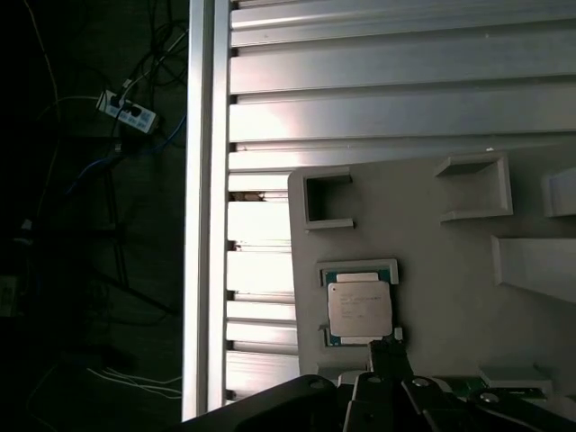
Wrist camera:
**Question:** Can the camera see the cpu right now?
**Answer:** yes

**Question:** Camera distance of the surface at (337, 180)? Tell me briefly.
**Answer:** Looks like 24.7cm.

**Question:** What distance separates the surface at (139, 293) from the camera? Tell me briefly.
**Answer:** 117.9cm or so.

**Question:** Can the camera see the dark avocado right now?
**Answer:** no

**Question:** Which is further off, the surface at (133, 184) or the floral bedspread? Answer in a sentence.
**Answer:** This image doesn't seem to have a floral bedspread in it.

